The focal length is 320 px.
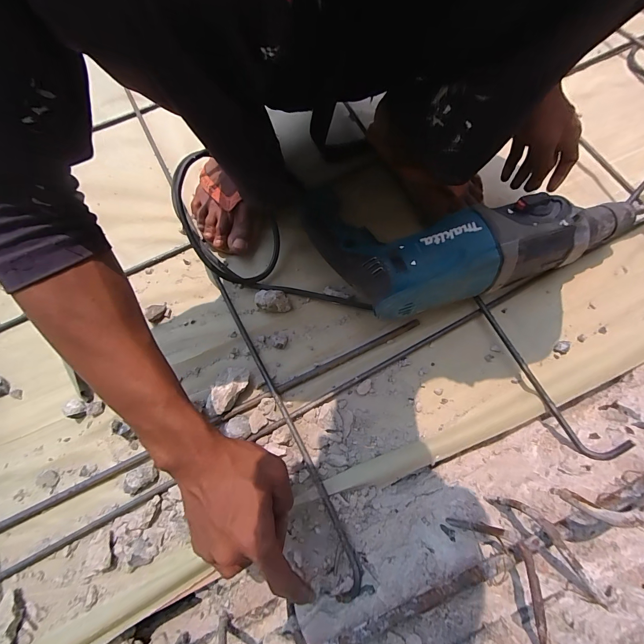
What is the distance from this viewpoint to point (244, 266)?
1.454ft

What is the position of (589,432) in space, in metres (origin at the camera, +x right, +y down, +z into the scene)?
(0.282, 0.117, 0.344)

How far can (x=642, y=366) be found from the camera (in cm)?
37.5

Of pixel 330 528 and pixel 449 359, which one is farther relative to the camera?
pixel 449 359

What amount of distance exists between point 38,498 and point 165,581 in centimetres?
16.2

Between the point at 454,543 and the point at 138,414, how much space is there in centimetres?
28.7

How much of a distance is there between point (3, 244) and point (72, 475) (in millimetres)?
265

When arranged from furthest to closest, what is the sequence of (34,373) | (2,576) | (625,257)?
(625,257) → (34,373) → (2,576)

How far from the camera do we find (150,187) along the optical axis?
486 mm

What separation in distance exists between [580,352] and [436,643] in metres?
0.334

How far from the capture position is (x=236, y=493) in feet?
0.773

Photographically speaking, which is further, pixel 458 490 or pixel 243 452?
pixel 458 490

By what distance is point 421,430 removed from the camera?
1.191 ft

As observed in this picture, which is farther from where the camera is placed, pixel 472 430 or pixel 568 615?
pixel 472 430

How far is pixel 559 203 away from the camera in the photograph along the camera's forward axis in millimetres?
370

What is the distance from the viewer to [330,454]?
34.5cm

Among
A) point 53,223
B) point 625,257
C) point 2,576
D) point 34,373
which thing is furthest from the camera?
point 625,257

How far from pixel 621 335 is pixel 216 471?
471 millimetres

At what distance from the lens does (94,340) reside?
0.227 m

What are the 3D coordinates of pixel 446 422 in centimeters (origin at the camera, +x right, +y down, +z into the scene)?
(14.0, 11.4, 36.7)

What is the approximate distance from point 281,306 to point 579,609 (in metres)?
0.368

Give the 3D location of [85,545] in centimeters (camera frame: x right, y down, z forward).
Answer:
(-23.7, 22.4, 31.9)

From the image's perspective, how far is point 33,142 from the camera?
0.626 feet
